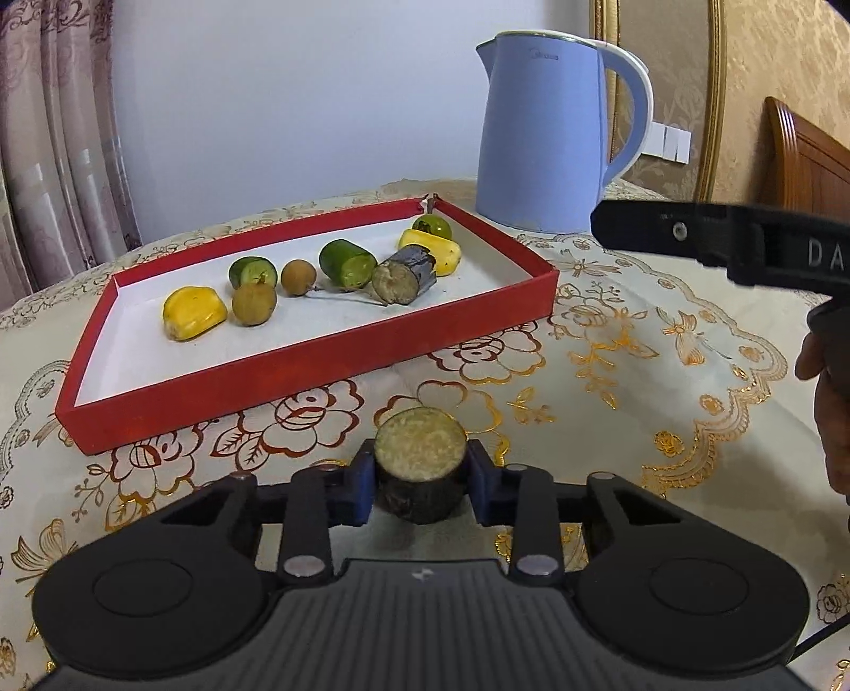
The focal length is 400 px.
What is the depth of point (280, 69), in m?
0.76
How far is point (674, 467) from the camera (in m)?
0.16
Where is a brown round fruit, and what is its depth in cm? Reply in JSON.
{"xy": [299, 274], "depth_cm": 27.3}
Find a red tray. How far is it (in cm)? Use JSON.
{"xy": [228, 375], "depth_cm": 17.5}
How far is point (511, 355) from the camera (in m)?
0.23
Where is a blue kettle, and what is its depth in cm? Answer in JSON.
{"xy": [544, 169], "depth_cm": 37.3}
